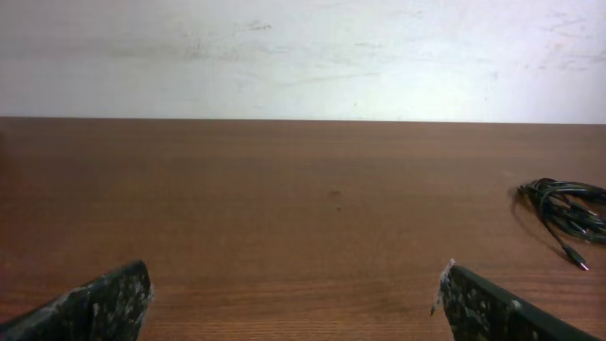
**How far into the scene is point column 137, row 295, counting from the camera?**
approx. 8.7 centimeters

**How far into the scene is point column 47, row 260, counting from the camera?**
approx. 30.2 centimeters

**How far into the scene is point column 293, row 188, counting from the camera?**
approx. 42.1 centimeters

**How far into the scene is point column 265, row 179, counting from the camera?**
approx. 43.8 centimeters

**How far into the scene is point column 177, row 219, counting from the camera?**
approx. 36.0 centimeters

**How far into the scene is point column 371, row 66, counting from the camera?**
approx. 58.2 centimeters

